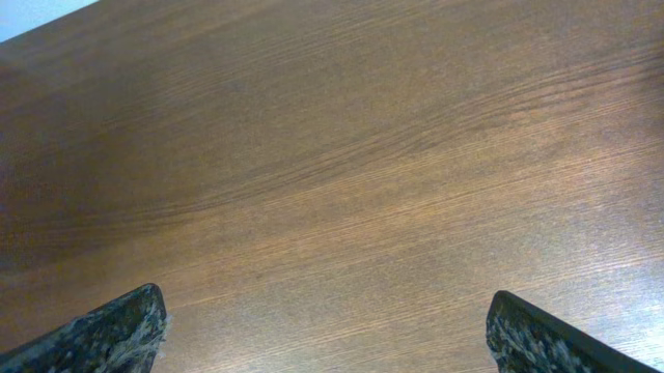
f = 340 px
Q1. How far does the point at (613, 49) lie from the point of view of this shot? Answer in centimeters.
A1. approximately 36.1 centimetres

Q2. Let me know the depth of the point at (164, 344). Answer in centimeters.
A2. approximately 39.4 centimetres

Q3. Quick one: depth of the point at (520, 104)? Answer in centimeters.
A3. approximately 36.9 centimetres

